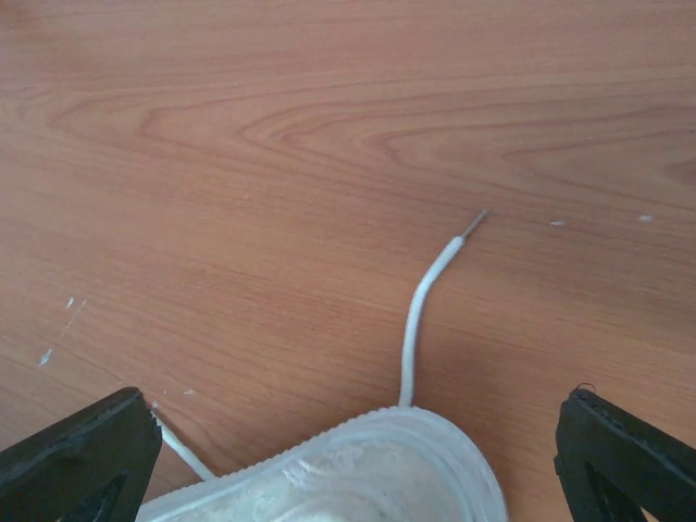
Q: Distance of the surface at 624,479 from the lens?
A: 6.9 cm
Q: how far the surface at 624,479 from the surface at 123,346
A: 26.9 cm
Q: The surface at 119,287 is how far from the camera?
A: 27.8 cm
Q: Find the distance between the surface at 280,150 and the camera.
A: 26.6 cm
